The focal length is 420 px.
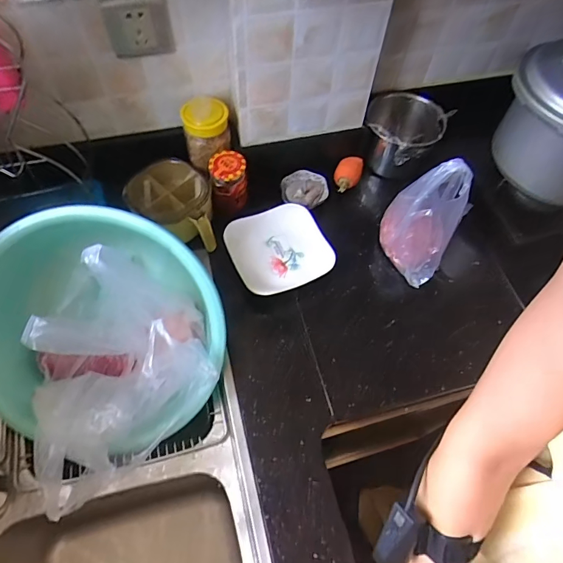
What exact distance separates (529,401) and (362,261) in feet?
1.546

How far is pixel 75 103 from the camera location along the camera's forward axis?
699 mm

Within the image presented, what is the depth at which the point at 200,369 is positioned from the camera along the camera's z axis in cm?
61.4

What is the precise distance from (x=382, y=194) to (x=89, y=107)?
0.569 meters

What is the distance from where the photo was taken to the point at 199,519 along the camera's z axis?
0.771m

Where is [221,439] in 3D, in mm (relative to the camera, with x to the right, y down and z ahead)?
(-95, 249, 658)

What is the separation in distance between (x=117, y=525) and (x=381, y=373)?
54.1cm

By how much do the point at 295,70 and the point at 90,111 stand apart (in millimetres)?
356

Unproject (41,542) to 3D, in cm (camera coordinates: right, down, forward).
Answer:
(-40.5, 44.1, 70.9)

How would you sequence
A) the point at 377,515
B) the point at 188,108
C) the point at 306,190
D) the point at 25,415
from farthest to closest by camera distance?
the point at 377,515 → the point at 306,190 → the point at 188,108 → the point at 25,415

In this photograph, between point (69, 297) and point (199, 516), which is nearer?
point (69, 297)

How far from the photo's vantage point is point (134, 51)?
65.5 cm

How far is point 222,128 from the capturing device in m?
0.718

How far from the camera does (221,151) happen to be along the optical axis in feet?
2.491

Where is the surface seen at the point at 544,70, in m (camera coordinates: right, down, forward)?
(0.404, -0.325, 0.645)

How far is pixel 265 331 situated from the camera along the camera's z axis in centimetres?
70.8

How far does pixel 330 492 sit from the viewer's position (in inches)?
23.36

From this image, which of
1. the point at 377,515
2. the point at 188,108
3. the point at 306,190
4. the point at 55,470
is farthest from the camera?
the point at 377,515

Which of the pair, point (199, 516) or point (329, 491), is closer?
point (329, 491)

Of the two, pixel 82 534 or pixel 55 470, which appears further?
pixel 82 534

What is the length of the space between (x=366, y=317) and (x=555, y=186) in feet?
1.284

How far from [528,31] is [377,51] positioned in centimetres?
40.8

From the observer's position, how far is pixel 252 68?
2.210 feet
